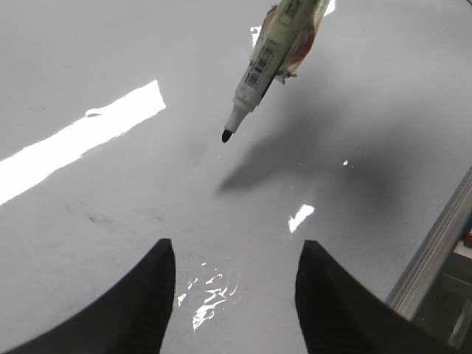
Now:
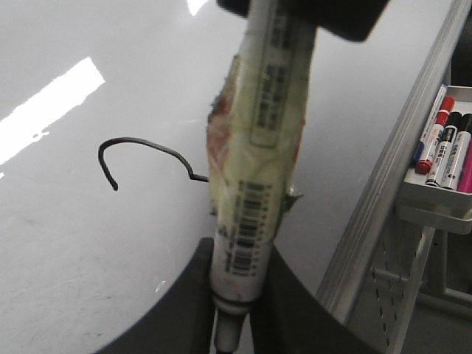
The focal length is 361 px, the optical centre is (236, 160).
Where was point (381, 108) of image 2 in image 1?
[441, 178]
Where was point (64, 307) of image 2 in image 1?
hidden
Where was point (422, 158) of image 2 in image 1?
[471, 232]
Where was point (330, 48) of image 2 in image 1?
[399, 119]
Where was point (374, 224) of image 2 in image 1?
[424, 281]
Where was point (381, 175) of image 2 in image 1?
[435, 239]
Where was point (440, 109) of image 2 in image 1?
out of view
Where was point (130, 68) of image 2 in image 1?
hidden
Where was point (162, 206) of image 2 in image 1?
[249, 229]
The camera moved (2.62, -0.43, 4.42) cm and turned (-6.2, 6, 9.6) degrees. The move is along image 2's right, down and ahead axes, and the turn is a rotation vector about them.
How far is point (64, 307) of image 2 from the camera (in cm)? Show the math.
In image 1: hidden, so can't triangulate
Estimated depth ≈ 14.6 cm
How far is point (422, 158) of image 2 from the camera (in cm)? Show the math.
In image 1: (471, 232)
Lens distortion: small
Corrected for the turn = (471, 232) rotated by (6.2, -6, -9.6) degrees = (423, 155)
Parallax in y = 155 − 158 = -3 px, too small to triangulate
Estimated depth ≈ 43.9 cm
